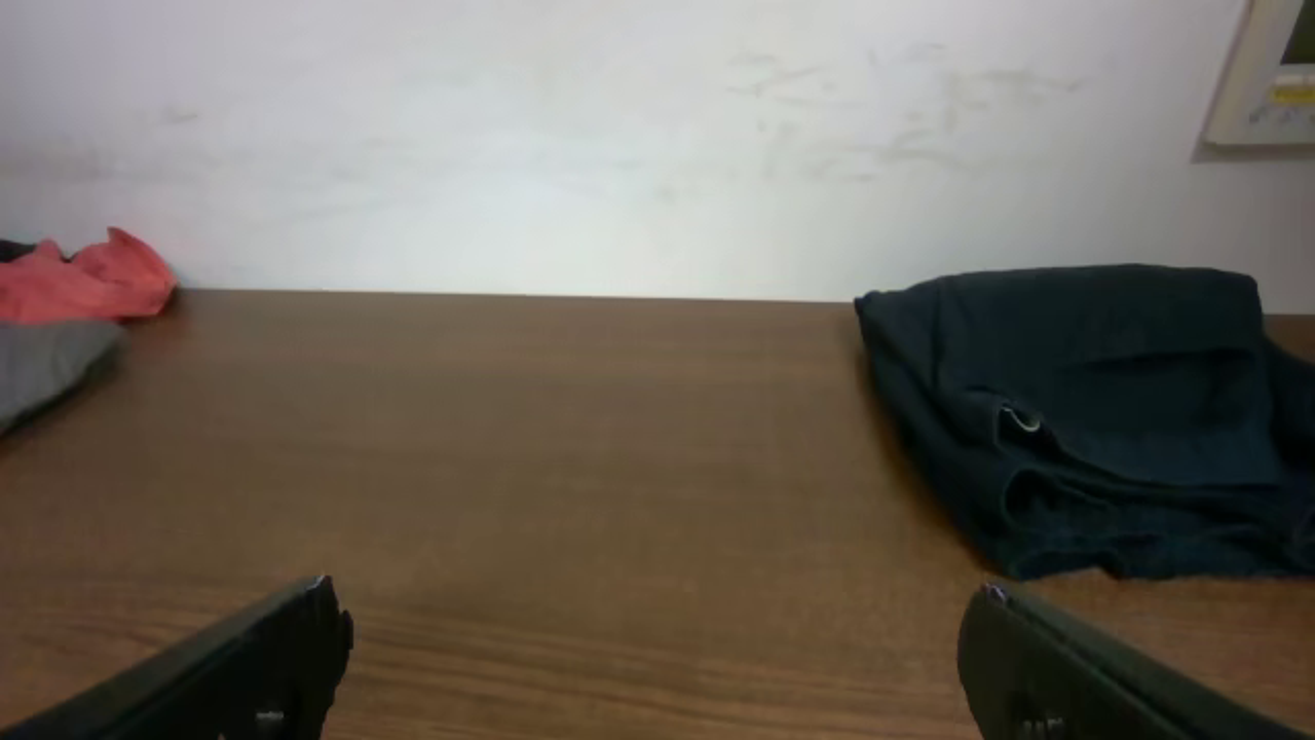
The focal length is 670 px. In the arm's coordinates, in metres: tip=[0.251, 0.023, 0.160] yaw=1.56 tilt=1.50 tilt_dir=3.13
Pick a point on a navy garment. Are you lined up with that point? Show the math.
Navy garment: pixel (1110, 371)
Where the gripper would land if lowered vertically: below the image
Error right in the image ≈ 0.272 m
Error up in the image ≈ 0.286 m
Image right, in the arm's axes = (cos(yaw), sin(yaw)) = (cos(1.56), sin(1.56)) = (0.011, 1.000)
Image up, in the arm's axes = (-sin(yaw), cos(yaw)) = (-1.000, 0.011)
Move = error right · image right + error up · image up = 0.272 · (0.011, 1.000) + 0.286 · (-1.000, 0.011) = (-0.283, 0.275) m
New position = tip + move = (0.251, 0.023) + (-0.283, 0.275) = (-0.032, 0.298) m
Length of the move = √((-0.283)² + 0.275²) = 0.395 m
Lined up (within 0.02 m)? 0.395 ≥ 0.02, so no
